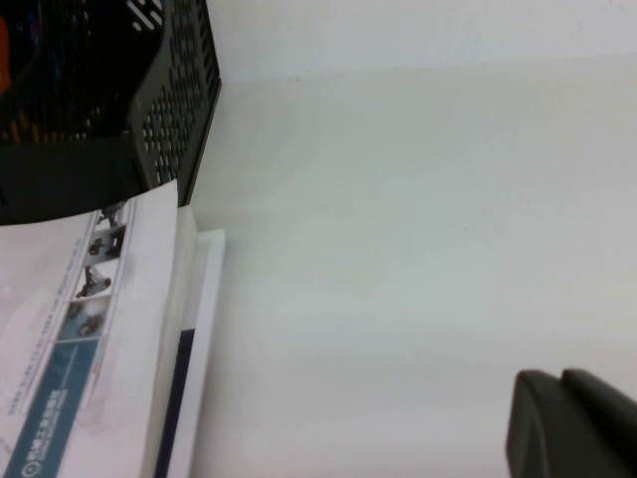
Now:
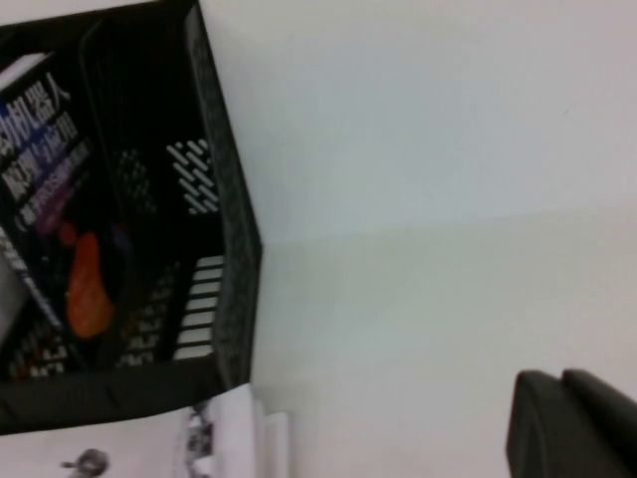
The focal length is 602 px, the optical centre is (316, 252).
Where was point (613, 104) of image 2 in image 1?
out of view
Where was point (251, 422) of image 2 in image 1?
[174, 226]
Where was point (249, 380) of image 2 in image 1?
[184, 206]
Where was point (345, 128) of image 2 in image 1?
out of view
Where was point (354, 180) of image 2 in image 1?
[336, 4]
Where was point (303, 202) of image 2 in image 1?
[272, 28]
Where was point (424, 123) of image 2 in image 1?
out of view
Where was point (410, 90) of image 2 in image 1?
out of view
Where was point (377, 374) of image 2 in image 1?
[341, 208]
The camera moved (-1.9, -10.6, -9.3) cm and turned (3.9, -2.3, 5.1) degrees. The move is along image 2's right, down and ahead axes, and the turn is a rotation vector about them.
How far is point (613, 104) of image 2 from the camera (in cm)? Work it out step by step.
Same point in image 1: out of view, so can't triangulate
Depth ≈ 59.5 cm
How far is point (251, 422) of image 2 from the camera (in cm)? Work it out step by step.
Same point in image 1: (174, 226)
Lens distortion: small
With the camera's turn undone = (174, 226) rotated by (-3.9, 2.3, -5.1) degrees = (199, 279)
Parallax in y = 279 − 422 = -143 px
Pixels from centre = 279 − 252 = 27 px
Depth = (focal length × move down − pixels from centre × move ahead) ÷ parallax = (602 × (-10.6) − 27 × (-9.3)) ÷ (-143) = (-6381.2 − (-251.1)) ÷ (-143) = -6130.1 ÷ (-143) = 42.9 cm
